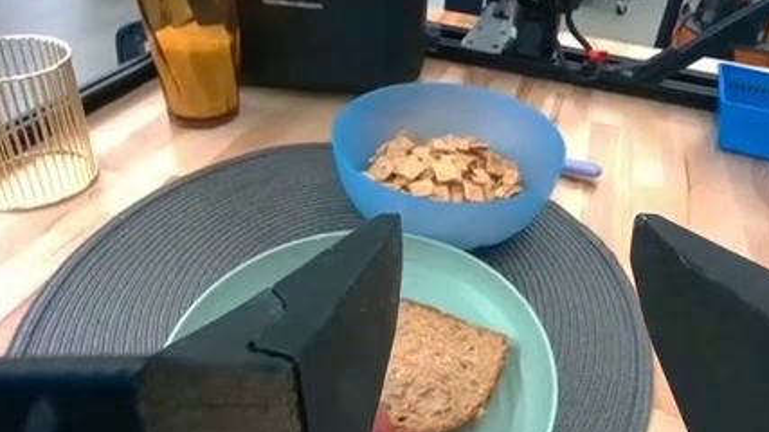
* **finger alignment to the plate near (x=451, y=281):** left: 20 mm, then down: 155 mm
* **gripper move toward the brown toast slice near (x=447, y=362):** left: 20 mm, then down: 163 mm, then forward: 154 mm
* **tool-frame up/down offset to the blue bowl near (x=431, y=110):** down: 96 mm
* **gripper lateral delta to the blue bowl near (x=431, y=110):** left: 42 mm
